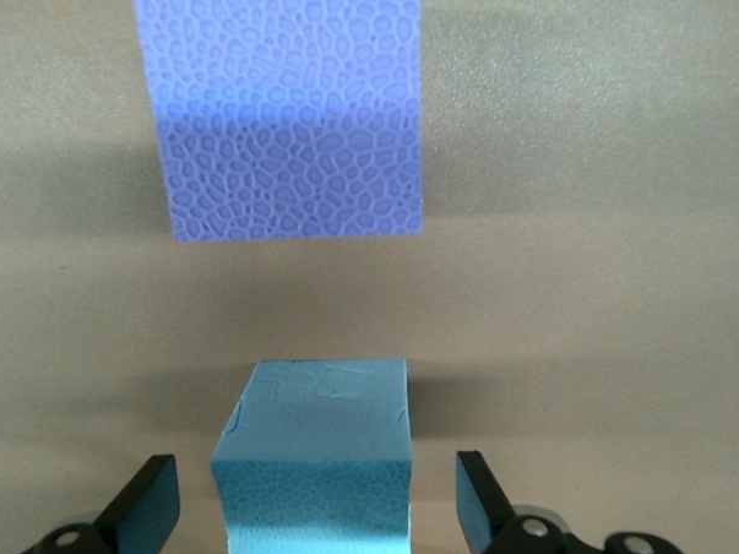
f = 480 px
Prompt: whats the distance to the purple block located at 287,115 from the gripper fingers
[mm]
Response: 118

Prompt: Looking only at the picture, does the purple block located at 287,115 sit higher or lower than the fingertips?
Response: higher

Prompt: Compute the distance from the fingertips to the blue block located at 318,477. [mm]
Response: 34

